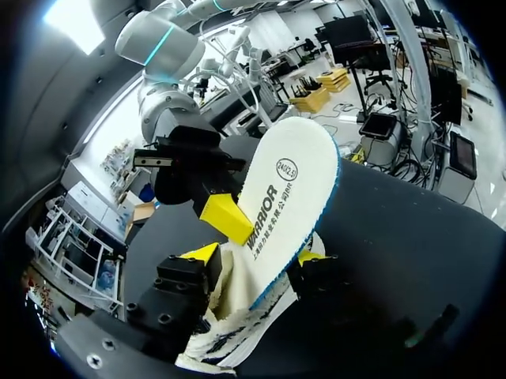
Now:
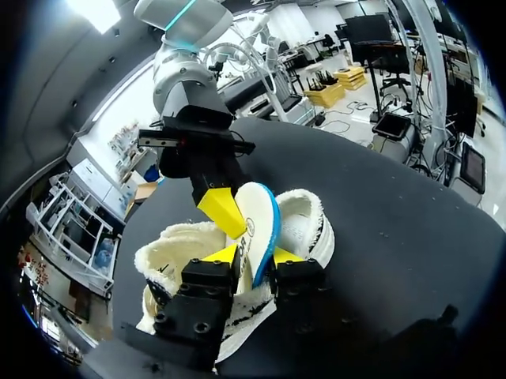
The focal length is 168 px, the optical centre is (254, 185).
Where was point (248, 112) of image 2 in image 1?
[237, 125]
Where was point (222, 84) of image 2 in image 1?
[209, 98]
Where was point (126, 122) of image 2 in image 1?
[117, 143]
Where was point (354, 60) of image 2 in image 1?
[336, 62]
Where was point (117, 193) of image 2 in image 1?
[114, 214]
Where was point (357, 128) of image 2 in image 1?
[345, 130]
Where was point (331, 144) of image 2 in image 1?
hidden
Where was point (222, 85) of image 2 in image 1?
[209, 99]
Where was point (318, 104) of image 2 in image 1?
[304, 110]
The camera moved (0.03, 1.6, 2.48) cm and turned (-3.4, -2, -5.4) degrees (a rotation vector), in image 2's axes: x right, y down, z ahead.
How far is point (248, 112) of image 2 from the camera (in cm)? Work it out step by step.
Match in image 1: (237, 125)
Lens distortion: small
Without the rotation = (237, 125) rotated by (3.4, 2, 5.4) degrees = (249, 113)
Shift in x = 249 − 248 = 1 px, too small to triangulate
Depth ≈ 209.9 cm
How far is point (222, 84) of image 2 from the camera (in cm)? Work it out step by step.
Match in image 1: (209, 98)
Lens distortion: too large to triangulate
Depth ≈ 349.9 cm
